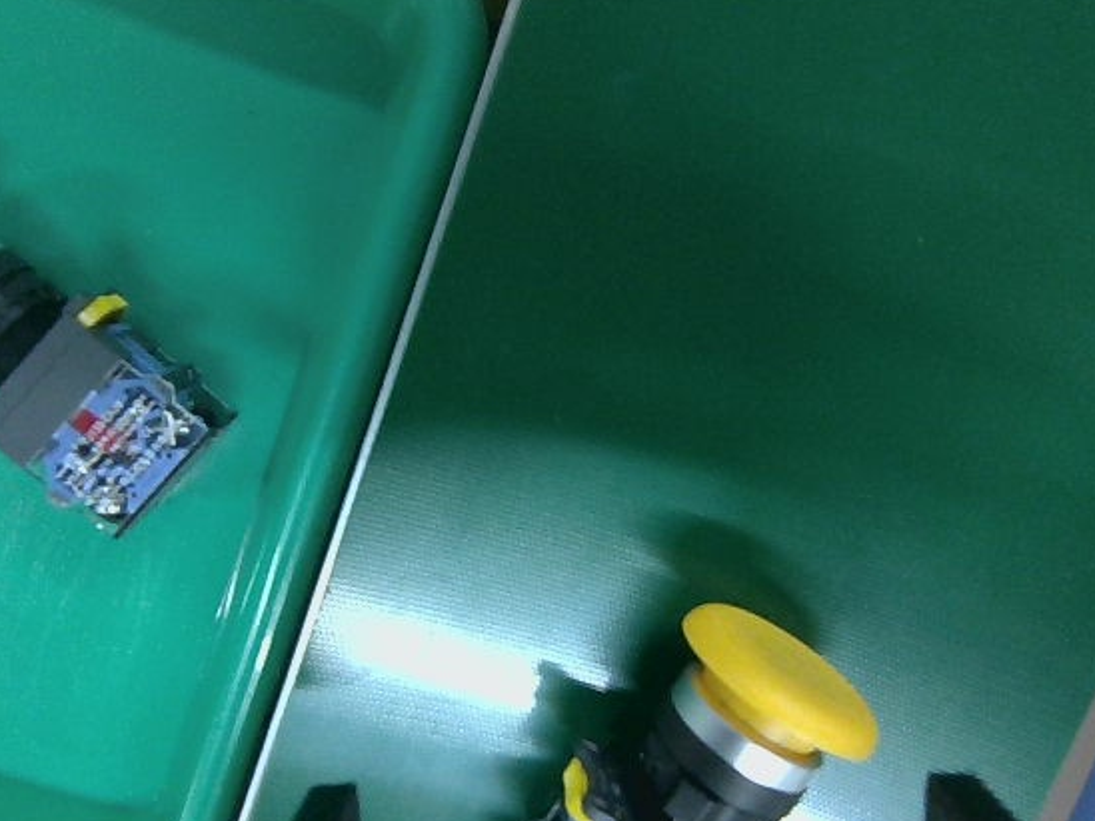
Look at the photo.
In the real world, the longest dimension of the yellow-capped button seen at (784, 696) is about 3.7 cm.
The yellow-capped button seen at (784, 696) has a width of 1.9 cm.
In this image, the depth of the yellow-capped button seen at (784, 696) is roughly 15.4 cm.
